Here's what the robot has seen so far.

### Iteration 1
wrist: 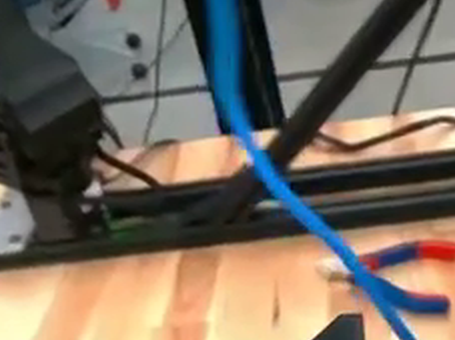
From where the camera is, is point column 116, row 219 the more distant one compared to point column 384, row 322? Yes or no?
yes

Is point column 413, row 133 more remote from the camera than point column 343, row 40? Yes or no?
no

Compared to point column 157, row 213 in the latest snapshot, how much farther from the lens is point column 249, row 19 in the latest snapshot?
Point column 249, row 19 in the latest snapshot is 33.1 cm farther back.


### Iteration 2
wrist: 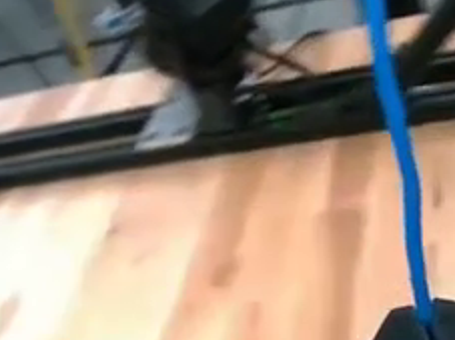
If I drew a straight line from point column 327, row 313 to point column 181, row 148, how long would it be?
They're about 23.8 cm apart.

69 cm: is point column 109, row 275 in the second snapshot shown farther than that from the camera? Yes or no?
no

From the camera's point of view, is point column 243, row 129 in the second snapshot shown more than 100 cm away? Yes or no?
no


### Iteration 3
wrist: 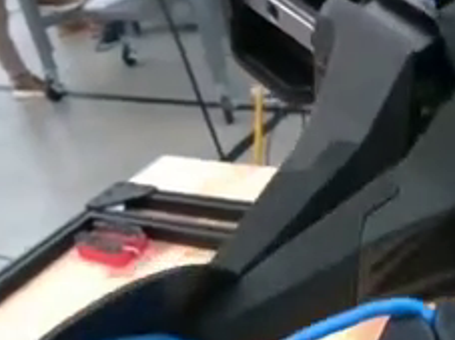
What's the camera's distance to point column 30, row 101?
I'd say 347.7 cm.


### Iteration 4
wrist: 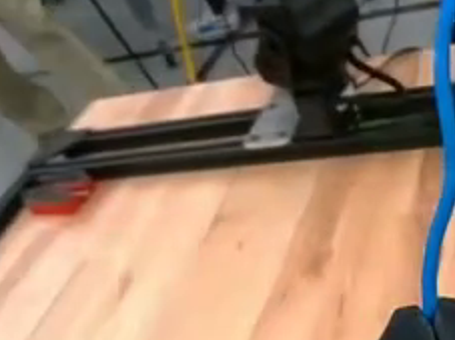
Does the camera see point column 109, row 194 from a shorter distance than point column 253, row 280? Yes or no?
no

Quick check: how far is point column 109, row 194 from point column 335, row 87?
Roughly 27.1 cm in a straight line.

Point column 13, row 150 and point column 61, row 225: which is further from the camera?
Point column 13, row 150, I'd say.

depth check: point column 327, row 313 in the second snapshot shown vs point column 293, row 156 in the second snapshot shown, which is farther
Point column 293, row 156 in the second snapshot shown, by depth.


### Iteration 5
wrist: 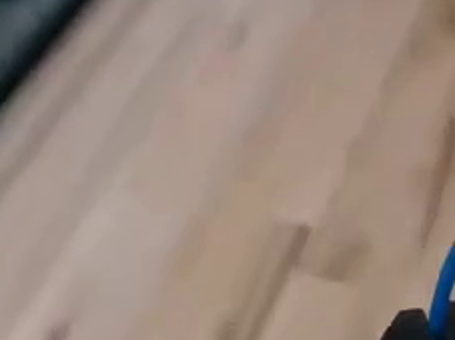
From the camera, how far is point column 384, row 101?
Looks like 41.1 cm.


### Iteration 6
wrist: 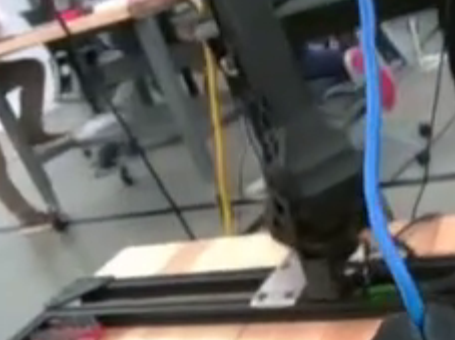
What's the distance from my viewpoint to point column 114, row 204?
Depth: 348.8 cm.

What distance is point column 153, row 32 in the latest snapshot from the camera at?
Approximately 284.1 cm.

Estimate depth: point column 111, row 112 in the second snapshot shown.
The depth is 67.0 cm.

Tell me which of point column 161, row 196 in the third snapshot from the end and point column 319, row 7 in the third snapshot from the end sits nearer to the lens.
Point column 319, row 7 in the third snapshot from the end.

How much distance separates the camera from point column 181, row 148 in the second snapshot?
Roughly 58.6 cm from the viewpoint.

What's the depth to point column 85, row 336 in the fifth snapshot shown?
40.3 cm from the camera.

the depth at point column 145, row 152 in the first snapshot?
About 69.4 cm from the camera.

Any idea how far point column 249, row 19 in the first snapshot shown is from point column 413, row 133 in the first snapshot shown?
It's about 37.8 cm.

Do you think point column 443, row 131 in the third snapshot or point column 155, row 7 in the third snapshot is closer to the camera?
That would be point column 443, row 131 in the third snapshot.

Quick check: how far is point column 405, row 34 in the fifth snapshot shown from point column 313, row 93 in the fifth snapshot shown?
About 7.5 cm apart.

